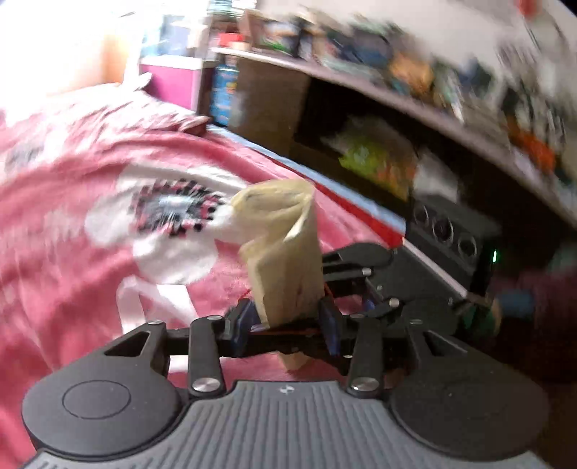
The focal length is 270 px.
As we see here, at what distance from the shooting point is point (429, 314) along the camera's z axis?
0.555ft

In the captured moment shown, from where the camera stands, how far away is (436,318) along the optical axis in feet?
0.541

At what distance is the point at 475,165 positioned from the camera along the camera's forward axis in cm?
69.8

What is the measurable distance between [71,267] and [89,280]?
3.5 cm

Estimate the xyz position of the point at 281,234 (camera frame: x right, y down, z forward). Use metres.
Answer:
(-0.002, -0.002, 0.114)

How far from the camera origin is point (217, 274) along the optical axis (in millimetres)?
263

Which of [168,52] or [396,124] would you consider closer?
[396,124]

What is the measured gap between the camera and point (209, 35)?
1.285m

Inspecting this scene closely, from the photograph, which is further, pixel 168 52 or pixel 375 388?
pixel 168 52

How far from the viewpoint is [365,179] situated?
91.1cm

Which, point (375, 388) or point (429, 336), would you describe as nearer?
point (375, 388)

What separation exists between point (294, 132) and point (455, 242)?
35.45 inches

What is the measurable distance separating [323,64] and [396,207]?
0.750 m

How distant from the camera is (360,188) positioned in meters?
0.937

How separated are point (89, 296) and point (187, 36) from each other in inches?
76.34

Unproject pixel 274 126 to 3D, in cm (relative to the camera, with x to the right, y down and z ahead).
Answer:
(-4.5, -46.2, 103.0)

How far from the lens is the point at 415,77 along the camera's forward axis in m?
0.951
